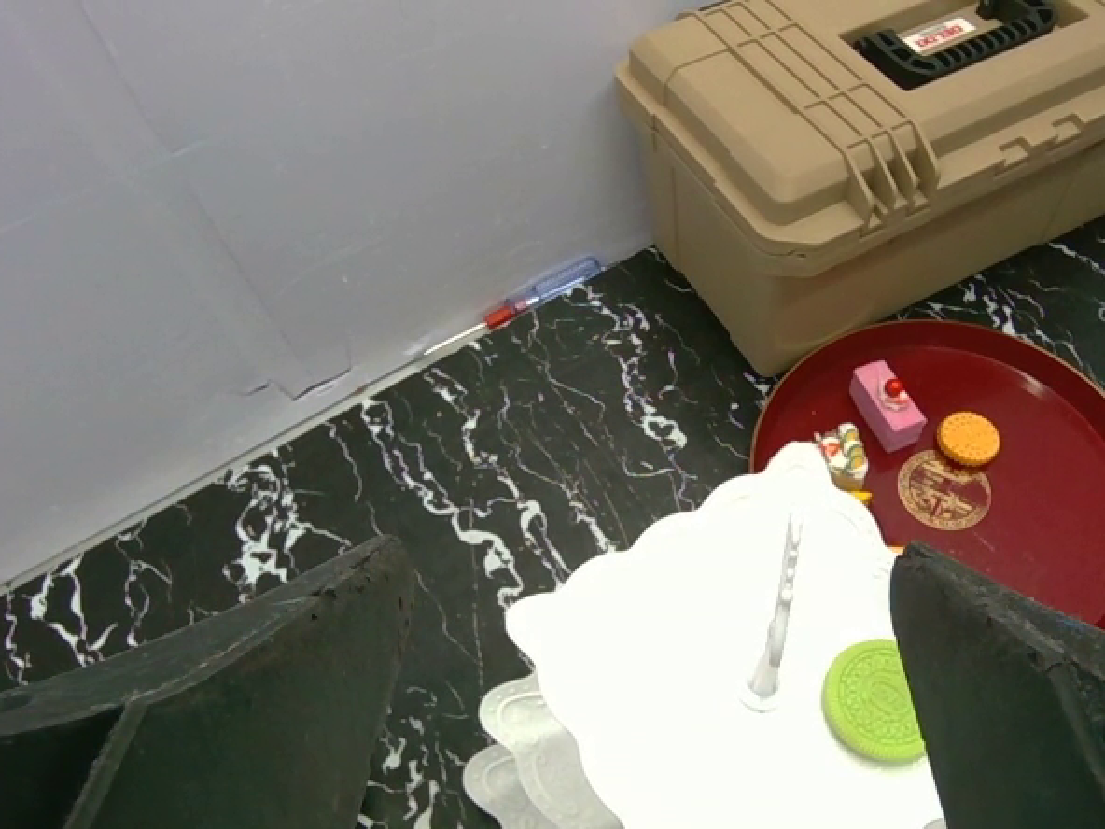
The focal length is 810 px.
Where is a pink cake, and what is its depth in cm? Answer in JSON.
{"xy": [893, 415], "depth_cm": 62.0}
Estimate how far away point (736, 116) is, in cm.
53.6
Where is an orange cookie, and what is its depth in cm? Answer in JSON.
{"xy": [969, 437], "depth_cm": 63.2}
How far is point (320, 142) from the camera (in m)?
0.558
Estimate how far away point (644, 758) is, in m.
0.282
